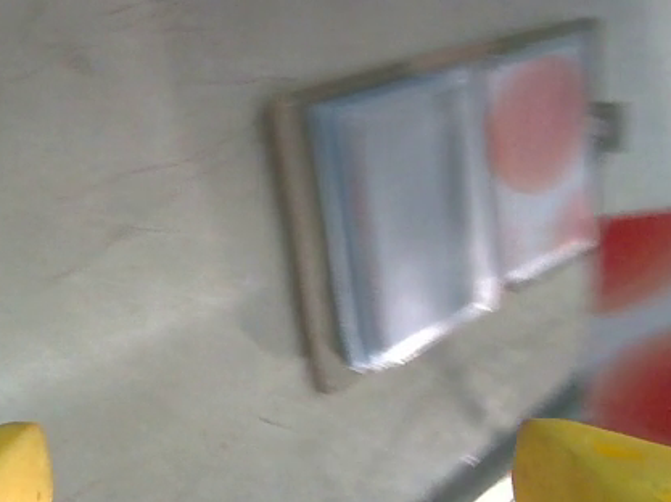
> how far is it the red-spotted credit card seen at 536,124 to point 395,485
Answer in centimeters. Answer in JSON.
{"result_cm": 15.3}
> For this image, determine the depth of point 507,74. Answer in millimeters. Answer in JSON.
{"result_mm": 241}
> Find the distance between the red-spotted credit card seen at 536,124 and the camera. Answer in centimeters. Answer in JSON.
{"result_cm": 25.0}
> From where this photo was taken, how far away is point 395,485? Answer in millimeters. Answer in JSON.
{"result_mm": 262}
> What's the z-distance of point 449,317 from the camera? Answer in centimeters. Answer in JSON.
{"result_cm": 24.4}
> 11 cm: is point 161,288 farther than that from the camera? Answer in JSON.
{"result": true}
